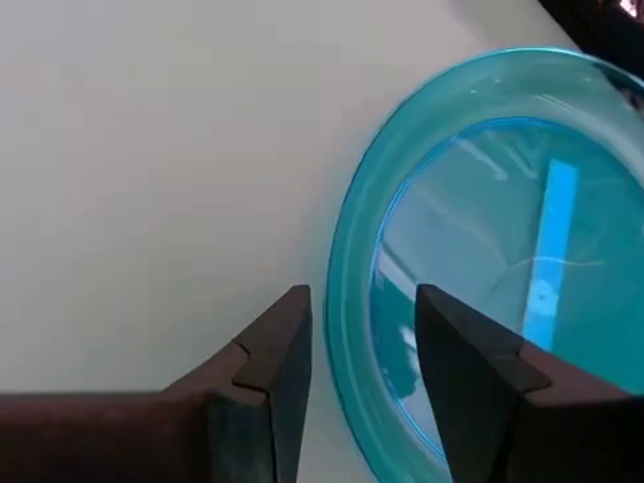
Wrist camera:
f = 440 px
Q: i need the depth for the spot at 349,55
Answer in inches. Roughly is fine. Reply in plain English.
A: The camera sees the spot at 349,55 at a depth of 5 inches.
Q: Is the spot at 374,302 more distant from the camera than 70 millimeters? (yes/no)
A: Yes.
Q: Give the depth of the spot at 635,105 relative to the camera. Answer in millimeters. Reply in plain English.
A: The camera is separated from the spot at 635,105 by 148 millimeters.
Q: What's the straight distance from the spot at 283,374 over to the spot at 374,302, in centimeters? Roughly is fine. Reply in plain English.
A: The distance from the spot at 283,374 to the spot at 374,302 is 6 centimeters.
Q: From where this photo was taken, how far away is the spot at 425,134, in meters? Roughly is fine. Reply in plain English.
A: Seen from the camera, the spot at 425,134 lies at a depth of 0.13 meters.
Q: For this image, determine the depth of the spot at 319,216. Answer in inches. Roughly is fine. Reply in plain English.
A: The depth of the spot at 319,216 is 5 inches.
